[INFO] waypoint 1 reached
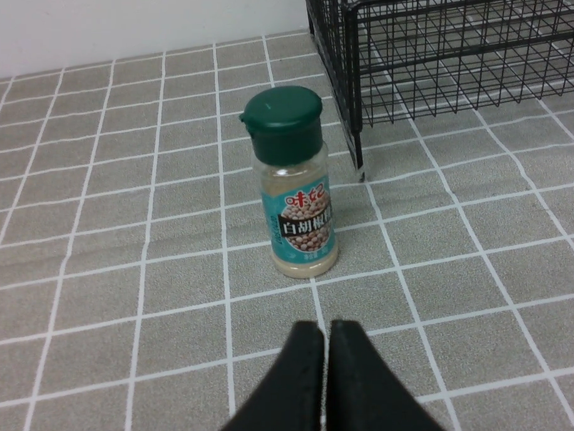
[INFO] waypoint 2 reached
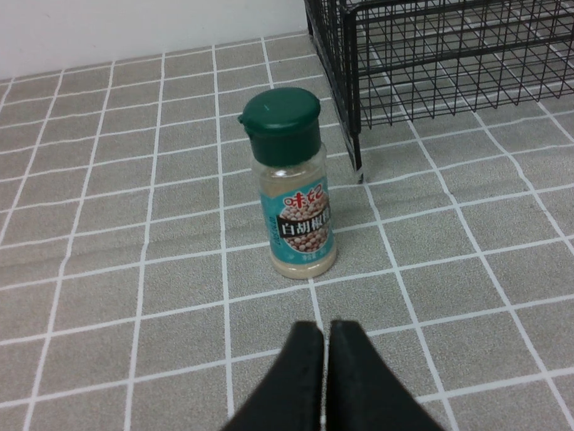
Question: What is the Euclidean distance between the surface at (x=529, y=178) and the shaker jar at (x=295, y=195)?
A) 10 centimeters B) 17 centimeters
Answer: B

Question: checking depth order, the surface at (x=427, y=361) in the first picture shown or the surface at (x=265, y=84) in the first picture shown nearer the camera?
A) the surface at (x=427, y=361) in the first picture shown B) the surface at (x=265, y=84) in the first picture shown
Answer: A

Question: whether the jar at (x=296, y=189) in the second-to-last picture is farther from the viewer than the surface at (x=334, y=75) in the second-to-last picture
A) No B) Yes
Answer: A

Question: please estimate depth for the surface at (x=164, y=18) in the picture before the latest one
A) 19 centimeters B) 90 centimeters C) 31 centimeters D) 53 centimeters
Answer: D

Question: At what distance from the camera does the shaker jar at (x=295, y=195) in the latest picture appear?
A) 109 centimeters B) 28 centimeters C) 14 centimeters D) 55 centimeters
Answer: B

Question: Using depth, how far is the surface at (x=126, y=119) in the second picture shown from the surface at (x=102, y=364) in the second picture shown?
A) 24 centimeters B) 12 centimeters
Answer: A

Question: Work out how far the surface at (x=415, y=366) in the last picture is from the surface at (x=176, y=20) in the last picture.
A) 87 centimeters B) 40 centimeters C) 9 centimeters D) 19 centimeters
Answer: B

